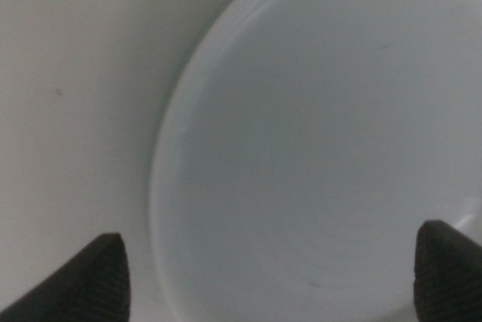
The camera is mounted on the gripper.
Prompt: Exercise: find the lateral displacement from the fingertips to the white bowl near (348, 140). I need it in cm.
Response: 3 centimetres right

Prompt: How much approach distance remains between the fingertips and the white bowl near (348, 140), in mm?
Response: 98 millimetres

